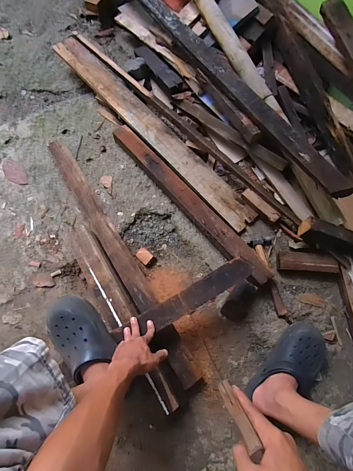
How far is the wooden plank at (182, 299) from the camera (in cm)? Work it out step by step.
Endpoints: (115, 342), (247, 264)
Actual size ≈ 38.9 cm
Size in pixels = √((247 − 115)² + (342 − 264)²) = 153 px
Focal length ≈ 260 px
Distance = focal length × actual size / size in pixels = 260 × 38.9 / 153 = 66.1 cm
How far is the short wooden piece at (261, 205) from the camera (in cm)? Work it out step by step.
Endpoints: (242, 192), (277, 221)
Actual size ≈ 14.9 cm
Size in pixels = √((277 − 242)² + (221 − 192)²) = 45 px
Distance = focal length × actual size / size in pixels = 260 × 14.9 / 45 = 86.1 cm
